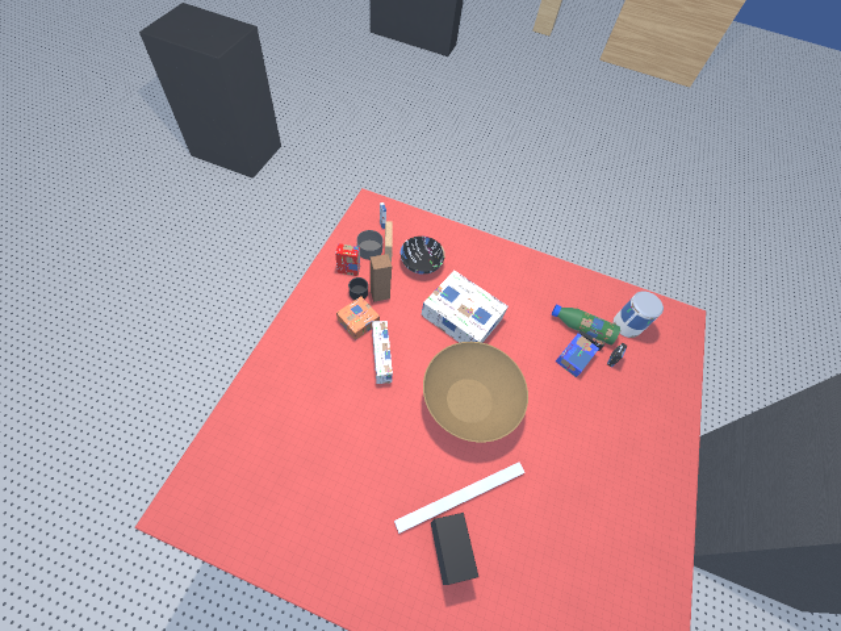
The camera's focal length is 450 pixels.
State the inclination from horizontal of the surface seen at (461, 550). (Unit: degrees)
0°
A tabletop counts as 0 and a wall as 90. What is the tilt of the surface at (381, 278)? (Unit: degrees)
90°
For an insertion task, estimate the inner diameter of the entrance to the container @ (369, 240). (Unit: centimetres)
6.8 cm
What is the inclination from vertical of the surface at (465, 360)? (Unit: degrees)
43°
